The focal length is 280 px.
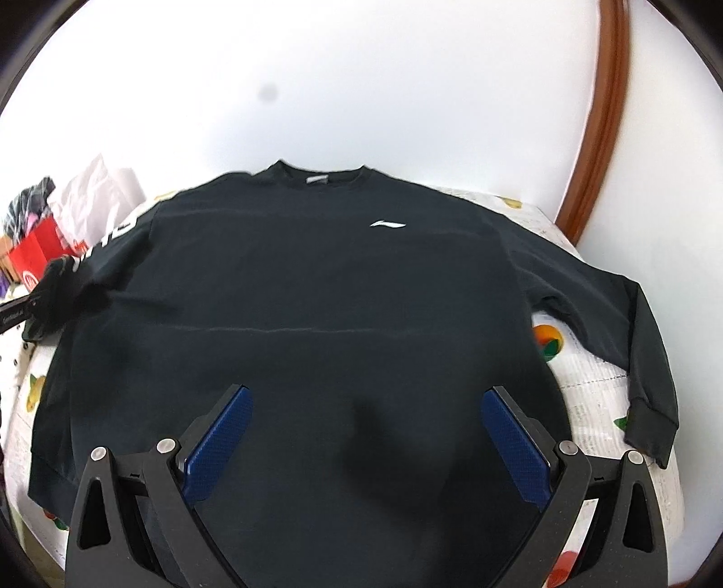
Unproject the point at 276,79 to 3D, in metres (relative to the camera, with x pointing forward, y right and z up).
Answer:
(0.350, -0.161, 0.400)

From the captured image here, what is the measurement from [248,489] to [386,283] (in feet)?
0.678

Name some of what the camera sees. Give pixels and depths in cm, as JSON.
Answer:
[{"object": "small white logo", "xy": [388, 224], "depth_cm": 36.1}, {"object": "table cover", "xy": [597, 398], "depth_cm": 21.4}, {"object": "sweatshirt", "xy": [316, 288], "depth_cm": 25.2}]

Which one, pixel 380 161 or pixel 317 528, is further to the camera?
pixel 380 161

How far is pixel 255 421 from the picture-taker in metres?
0.157

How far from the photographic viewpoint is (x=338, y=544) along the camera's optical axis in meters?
0.110

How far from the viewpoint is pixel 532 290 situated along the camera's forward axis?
24.9 centimetres

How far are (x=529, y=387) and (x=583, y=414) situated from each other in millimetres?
113

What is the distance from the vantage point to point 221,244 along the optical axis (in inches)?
11.79

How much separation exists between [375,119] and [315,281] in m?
0.360

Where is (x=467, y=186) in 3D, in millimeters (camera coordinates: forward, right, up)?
(518, 207, 251)

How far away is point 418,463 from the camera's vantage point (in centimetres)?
14.6

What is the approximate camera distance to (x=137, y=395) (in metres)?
0.152

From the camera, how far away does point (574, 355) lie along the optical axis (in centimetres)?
25.3

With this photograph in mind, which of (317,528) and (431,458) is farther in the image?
(431,458)

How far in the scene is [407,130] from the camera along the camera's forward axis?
17.27 inches

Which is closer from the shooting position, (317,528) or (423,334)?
(317,528)

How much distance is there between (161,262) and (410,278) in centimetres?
28.9
